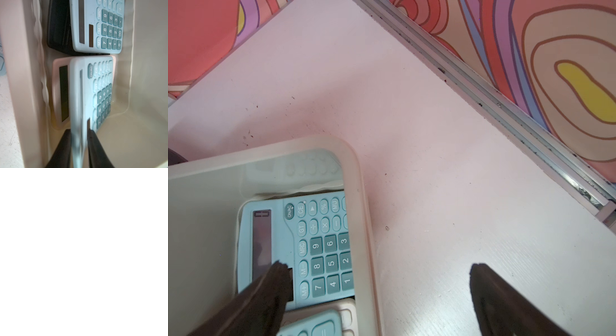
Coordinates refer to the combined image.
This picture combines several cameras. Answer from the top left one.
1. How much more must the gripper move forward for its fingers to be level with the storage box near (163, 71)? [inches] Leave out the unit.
3.7
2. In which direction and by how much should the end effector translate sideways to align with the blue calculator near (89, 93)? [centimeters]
right 1.3
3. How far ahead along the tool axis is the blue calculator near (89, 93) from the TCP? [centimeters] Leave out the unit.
3.0
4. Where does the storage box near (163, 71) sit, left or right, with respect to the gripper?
right
